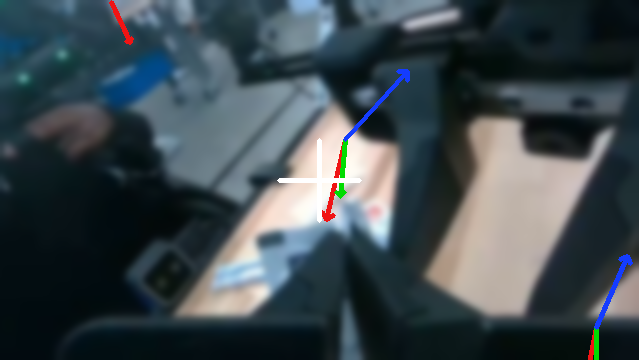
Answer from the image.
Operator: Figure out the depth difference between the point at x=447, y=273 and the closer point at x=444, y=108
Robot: 12.3cm
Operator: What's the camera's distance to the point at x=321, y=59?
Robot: 16.1cm
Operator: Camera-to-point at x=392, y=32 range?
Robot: 13.6cm
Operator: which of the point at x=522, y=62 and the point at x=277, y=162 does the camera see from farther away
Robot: the point at x=277, y=162
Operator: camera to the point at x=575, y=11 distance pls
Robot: 10.3cm
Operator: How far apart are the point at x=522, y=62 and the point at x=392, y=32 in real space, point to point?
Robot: 4.8cm
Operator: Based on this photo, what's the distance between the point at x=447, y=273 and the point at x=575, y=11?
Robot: 18.6cm
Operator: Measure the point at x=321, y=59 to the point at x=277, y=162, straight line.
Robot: 28.9cm
